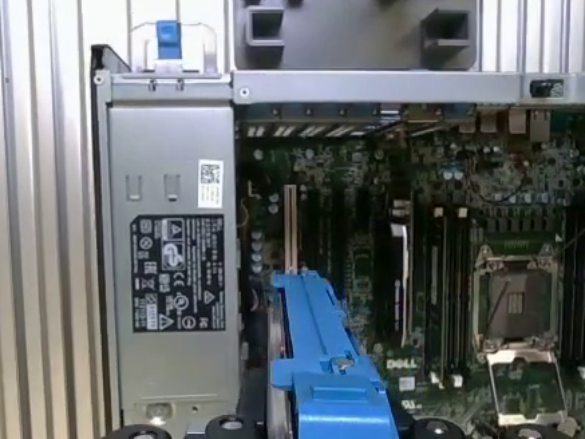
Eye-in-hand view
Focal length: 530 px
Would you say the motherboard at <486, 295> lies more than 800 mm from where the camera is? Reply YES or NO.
NO

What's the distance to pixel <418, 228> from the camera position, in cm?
43.9 cm

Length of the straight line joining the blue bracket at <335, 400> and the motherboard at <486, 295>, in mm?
376 mm

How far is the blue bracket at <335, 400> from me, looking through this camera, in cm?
11.1 cm

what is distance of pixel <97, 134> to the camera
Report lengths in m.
0.271 m

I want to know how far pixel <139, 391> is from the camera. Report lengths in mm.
283 mm

